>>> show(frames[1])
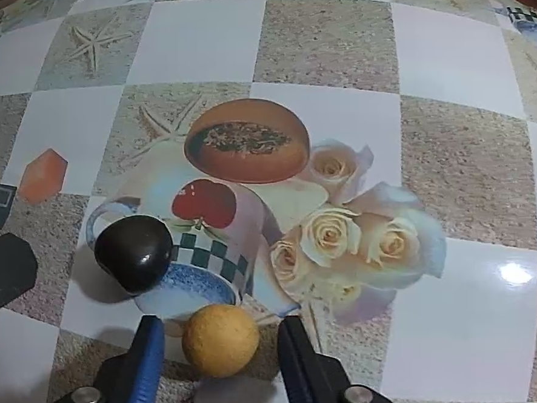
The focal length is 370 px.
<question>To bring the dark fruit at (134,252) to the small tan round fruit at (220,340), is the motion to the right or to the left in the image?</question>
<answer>Right</answer>
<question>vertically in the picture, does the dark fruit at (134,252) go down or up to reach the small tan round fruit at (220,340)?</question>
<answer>Down</answer>
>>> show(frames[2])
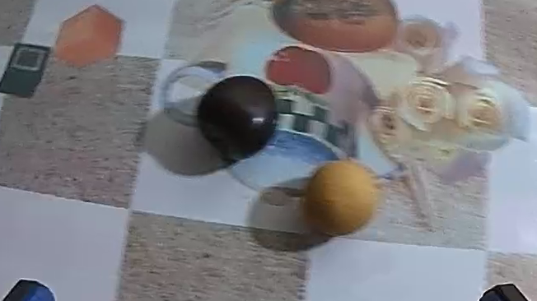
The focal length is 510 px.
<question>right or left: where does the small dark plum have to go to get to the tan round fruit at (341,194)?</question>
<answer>Right</answer>
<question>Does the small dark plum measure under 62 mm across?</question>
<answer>Yes</answer>
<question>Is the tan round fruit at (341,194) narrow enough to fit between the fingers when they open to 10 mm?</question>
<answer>No</answer>
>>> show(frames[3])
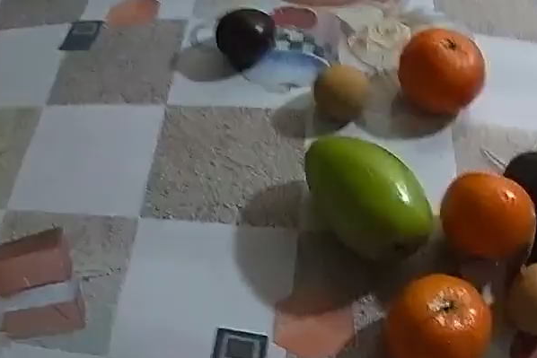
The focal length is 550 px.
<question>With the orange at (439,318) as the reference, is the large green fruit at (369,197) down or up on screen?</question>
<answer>Up</answer>
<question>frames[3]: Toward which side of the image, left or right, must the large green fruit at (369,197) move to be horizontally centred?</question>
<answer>Left</answer>
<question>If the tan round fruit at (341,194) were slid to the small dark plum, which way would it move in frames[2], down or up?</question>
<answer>Up</answer>
